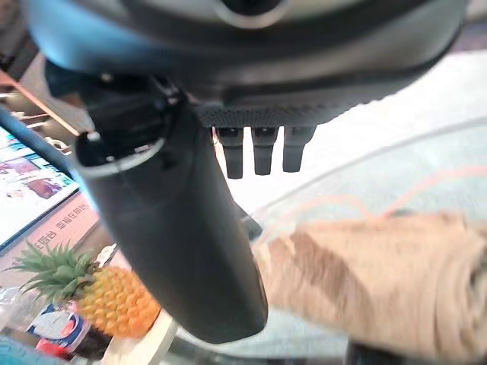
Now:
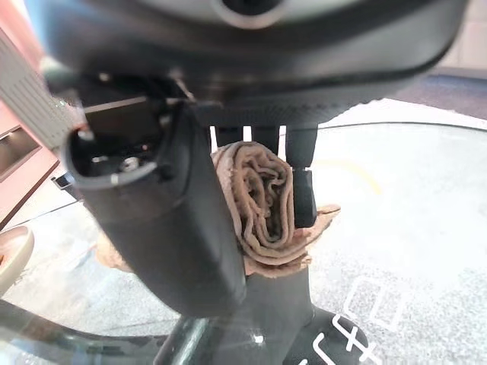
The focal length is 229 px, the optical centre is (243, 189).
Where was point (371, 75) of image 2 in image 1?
on the gripper
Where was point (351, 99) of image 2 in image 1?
on the gripper
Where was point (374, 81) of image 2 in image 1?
on the gripper
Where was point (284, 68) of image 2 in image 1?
on the gripper
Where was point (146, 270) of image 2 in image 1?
on the gripper
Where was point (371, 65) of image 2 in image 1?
on the gripper
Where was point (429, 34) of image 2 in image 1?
on the gripper
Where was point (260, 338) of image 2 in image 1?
out of view
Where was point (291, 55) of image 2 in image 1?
on the gripper
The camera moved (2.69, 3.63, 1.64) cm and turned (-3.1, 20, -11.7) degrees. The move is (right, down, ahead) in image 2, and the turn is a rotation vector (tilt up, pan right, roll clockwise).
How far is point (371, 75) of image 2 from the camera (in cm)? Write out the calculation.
In image 1: it moves with the camera, so can't triangulate
Estimated depth ~ 5.0 cm
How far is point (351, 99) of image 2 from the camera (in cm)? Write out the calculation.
In image 1: it moves with the camera, so can't triangulate
Estimated depth ~ 5.7 cm
